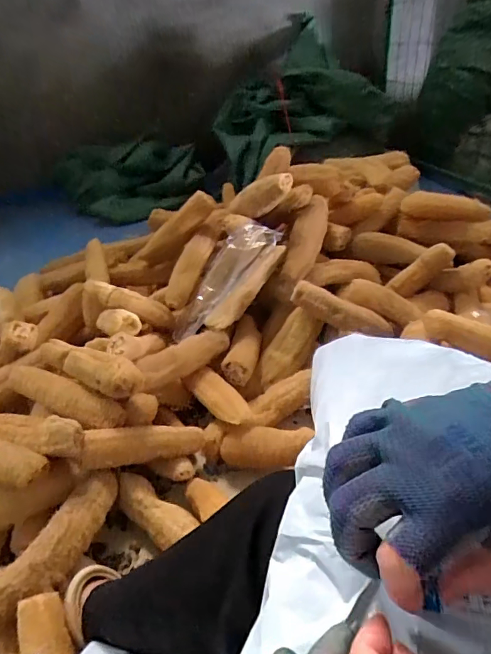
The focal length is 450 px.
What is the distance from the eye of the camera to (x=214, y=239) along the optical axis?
1.187 m

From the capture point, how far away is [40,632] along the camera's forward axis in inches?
21.81

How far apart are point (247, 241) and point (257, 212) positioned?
145 millimetres

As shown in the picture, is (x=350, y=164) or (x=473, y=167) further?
(x=473, y=167)

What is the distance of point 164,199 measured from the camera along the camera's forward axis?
234.8 centimetres

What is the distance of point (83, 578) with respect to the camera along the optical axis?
0.610 m

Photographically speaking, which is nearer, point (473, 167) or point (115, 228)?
point (473, 167)

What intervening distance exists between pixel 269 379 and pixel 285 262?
10.90 inches

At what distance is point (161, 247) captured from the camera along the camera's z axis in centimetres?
120.9

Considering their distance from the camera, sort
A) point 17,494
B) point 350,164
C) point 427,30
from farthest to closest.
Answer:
1. point 427,30
2. point 350,164
3. point 17,494

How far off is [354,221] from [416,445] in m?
1.138

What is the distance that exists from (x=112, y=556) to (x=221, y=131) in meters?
2.129

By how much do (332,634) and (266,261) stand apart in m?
0.898

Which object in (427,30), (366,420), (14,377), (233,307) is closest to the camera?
(366,420)

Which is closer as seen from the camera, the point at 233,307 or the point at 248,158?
the point at 233,307

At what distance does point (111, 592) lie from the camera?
20.00 inches

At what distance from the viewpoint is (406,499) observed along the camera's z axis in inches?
7.56

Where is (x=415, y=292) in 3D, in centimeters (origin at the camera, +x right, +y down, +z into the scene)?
(42.2, -8.7, 111.1)

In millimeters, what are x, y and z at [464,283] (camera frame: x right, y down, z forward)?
(560, -111, 1139)

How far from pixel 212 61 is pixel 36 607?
2.257 meters

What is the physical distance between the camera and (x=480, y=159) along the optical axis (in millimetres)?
1951

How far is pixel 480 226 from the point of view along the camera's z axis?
127.4cm

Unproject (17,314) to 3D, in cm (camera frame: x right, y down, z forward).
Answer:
(-59.7, -3.4, 116.9)
